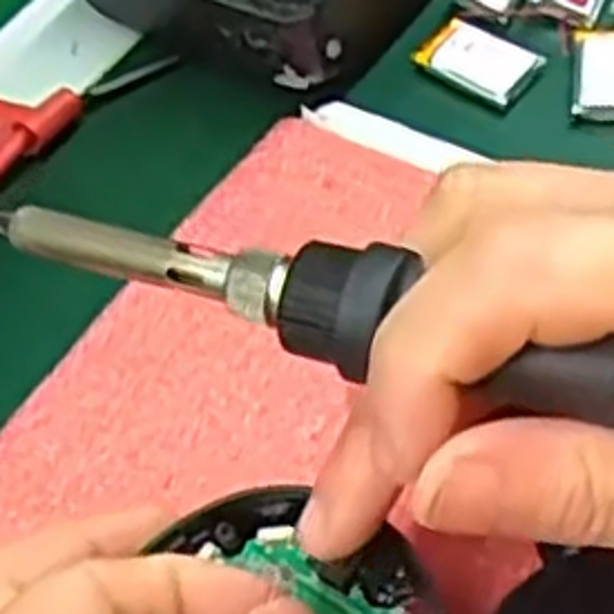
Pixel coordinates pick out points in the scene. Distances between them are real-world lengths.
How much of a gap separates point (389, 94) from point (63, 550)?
0.167 m

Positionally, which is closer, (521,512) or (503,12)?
(521,512)

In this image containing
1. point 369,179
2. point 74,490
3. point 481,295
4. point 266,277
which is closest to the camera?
point 481,295

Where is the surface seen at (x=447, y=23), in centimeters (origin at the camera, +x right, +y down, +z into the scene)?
(4.0, -8.1, 37.2)

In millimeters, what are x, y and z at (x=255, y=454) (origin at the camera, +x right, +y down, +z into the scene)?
(-11, 32, 292)

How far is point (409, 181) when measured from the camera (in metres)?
0.334

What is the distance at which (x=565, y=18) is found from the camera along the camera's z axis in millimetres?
365

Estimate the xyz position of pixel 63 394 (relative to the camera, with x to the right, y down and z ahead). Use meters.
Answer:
(-0.056, 0.020, 0.309)

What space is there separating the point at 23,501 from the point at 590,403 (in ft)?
0.476

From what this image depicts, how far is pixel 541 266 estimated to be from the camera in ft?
0.613

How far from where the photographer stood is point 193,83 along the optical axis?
363mm

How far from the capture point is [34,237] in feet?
0.774

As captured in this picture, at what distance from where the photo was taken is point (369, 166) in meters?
0.338

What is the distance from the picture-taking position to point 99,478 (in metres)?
0.295

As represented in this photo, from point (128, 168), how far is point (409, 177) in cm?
8.0

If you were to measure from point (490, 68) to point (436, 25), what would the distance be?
0.025 meters

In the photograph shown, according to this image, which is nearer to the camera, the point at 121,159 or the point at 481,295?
the point at 481,295

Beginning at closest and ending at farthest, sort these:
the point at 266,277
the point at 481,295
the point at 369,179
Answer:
1. the point at 481,295
2. the point at 266,277
3. the point at 369,179

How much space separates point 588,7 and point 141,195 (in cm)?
13.5

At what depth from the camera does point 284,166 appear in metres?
0.342

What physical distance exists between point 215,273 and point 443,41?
6.59 inches

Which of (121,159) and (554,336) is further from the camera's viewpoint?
(121,159)

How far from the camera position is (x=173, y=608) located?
23.0cm
